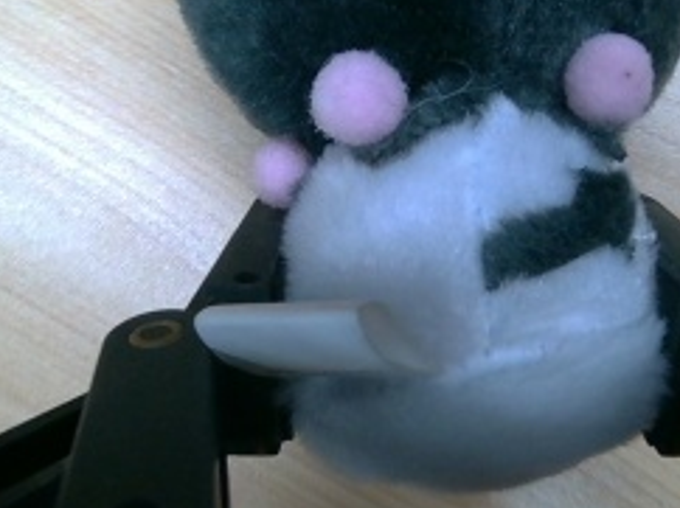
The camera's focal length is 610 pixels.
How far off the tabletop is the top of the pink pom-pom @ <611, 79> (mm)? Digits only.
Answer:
39
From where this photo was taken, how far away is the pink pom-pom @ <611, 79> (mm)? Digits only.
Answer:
79
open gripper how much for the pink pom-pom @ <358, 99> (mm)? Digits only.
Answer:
12
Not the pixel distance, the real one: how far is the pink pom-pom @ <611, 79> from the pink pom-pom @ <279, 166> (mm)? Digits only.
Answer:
51
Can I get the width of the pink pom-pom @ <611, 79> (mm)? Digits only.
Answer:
11
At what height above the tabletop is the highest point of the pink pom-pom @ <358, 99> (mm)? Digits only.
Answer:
39
